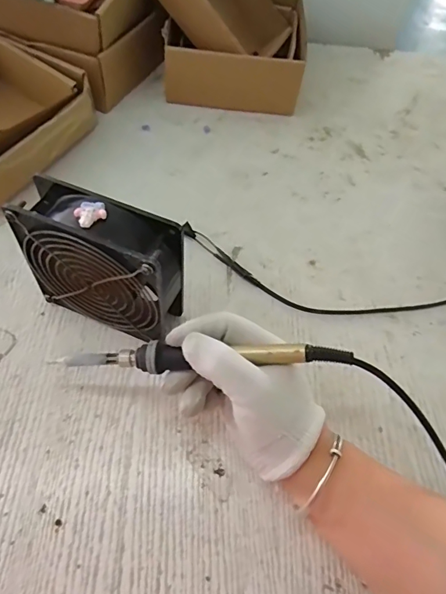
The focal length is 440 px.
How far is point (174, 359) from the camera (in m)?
0.297
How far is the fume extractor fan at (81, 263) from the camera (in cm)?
34.9
